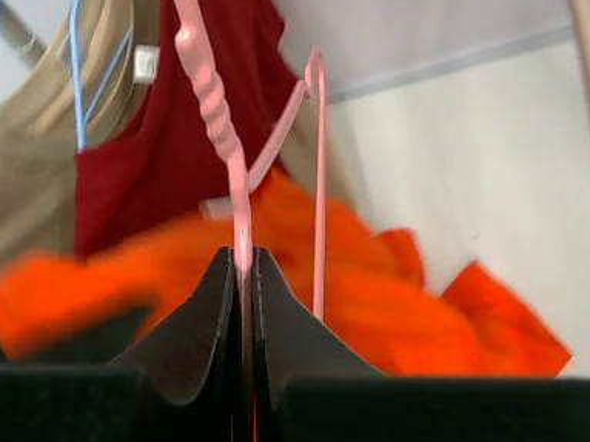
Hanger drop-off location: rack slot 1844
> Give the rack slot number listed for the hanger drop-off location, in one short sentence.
The hanger drop-off location is rack slot 1844.
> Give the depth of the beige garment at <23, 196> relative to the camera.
379 mm
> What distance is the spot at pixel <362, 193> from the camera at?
733 mm
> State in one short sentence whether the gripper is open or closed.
The gripper looks closed, or very nearly so, with its dark fingers meeting in the middle.
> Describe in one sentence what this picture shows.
A dark gripper reaches toward a pink hanger-like rod, with bright orange, dark red and beige fabric behind it and a pale surface to the right.
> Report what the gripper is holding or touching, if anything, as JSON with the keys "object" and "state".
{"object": "pink hanger-like rod", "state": "appears to be held between the fingers"}
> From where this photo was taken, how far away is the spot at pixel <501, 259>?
652 mm
